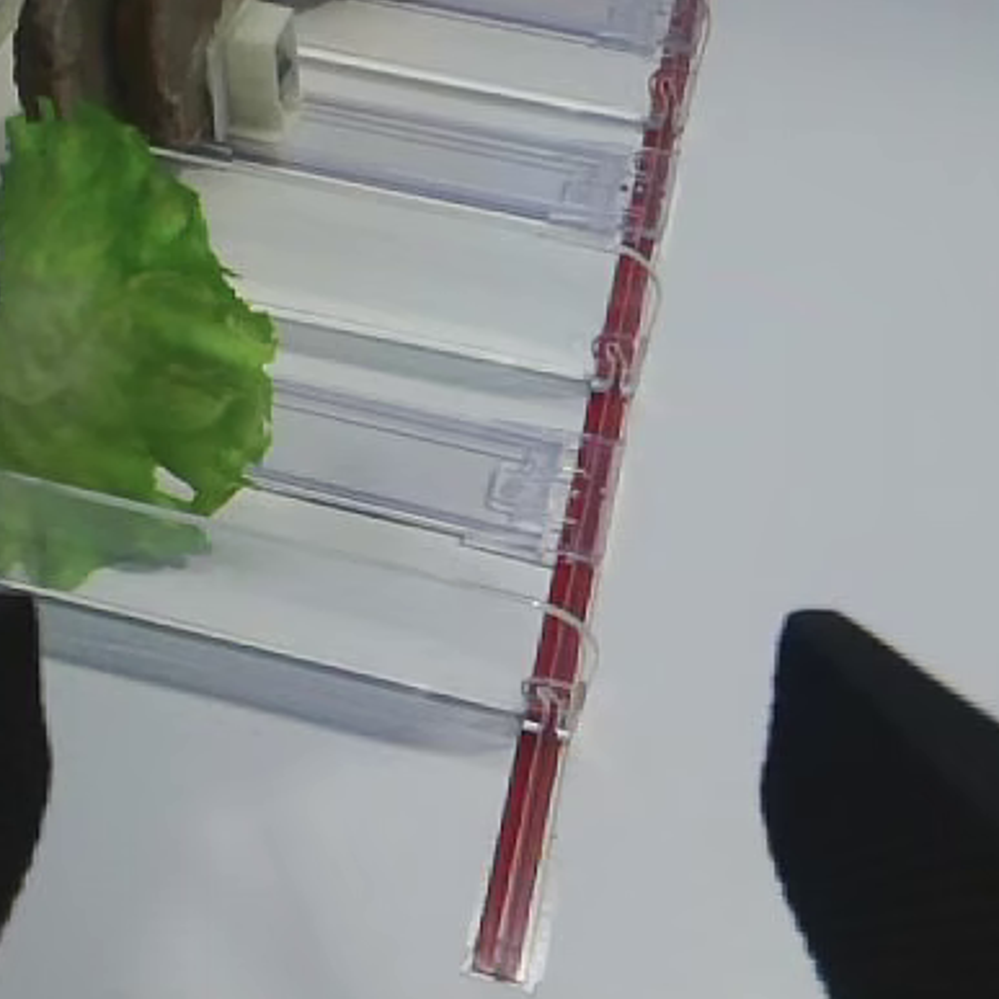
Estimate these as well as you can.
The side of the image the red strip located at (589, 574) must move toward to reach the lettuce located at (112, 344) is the left.
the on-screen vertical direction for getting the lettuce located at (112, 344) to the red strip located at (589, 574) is down
